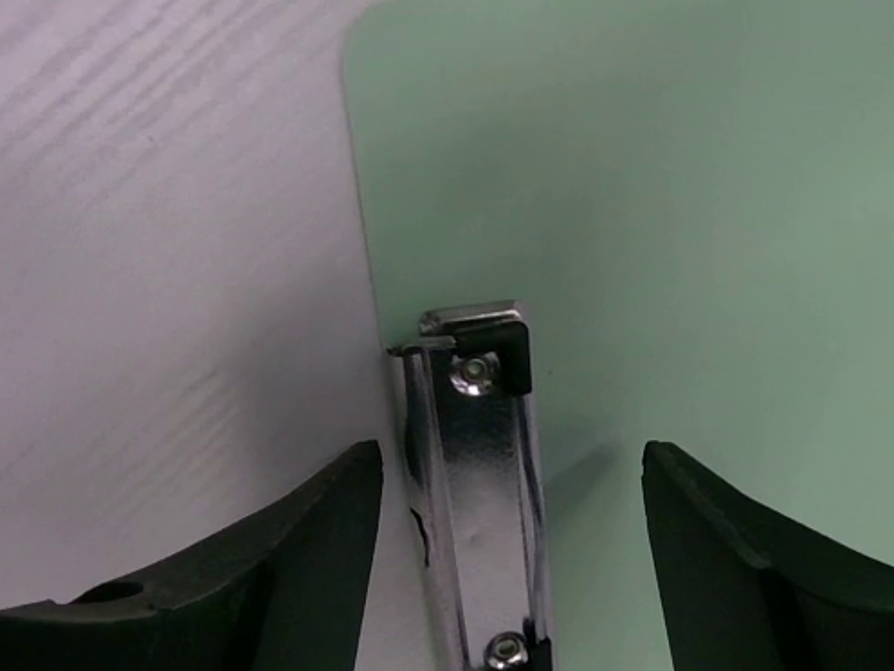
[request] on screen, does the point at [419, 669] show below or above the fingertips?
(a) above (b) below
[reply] (b) below
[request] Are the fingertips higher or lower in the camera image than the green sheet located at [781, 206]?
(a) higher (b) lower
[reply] (b) lower
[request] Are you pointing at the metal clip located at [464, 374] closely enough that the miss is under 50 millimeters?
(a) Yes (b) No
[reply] (a) Yes
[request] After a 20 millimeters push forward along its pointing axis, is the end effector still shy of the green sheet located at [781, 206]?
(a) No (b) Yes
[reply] (b) Yes
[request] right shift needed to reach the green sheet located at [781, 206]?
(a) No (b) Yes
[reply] (b) Yes
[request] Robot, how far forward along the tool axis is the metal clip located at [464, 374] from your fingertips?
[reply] 0.6 centimeters
